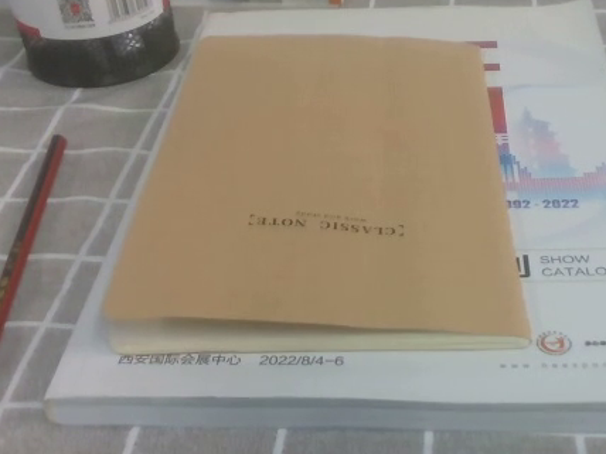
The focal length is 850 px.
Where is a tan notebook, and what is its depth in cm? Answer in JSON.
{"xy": [320, 210], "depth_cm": 32.7}
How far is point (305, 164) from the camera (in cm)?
34.8
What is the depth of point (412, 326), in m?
0.286
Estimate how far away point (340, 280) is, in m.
0.298
